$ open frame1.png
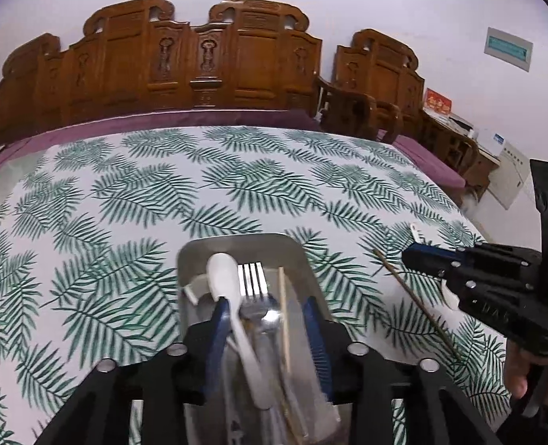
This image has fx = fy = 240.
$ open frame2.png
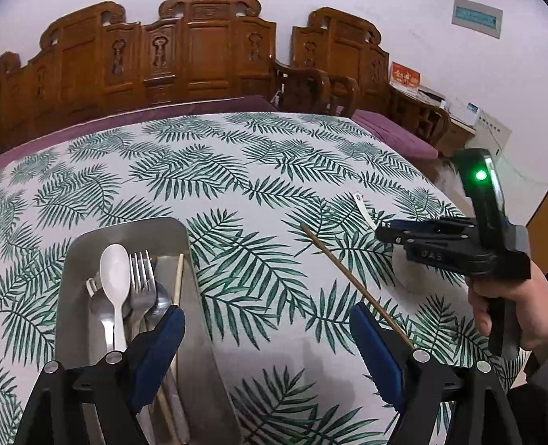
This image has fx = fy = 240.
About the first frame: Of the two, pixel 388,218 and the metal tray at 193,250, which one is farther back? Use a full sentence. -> Of pixel 388,218 and the metal tray at 193,250, the one farther from the camera is pixel 388,218.
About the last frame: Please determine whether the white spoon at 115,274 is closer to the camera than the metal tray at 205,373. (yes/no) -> no
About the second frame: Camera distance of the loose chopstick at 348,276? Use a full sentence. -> The z-distance from the camera to the loose chopstick at 348,276 is 25.7 centimeters.
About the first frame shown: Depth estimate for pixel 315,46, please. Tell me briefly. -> Pixel 315,46 appears at a camera distance of 108.6 centimeters.
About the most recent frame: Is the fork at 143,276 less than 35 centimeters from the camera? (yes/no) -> yes
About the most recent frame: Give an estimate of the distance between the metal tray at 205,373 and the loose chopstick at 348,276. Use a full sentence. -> The real-world distance between the metal tray at 205,373 and the loose chopstick at 348,276 is approximately 17.8 centimeters.
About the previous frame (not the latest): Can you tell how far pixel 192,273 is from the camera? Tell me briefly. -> The camera's distance to pixel 192,273 comes out to 24.1 centimeters.
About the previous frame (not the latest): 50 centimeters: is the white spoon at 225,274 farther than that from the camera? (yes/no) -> no
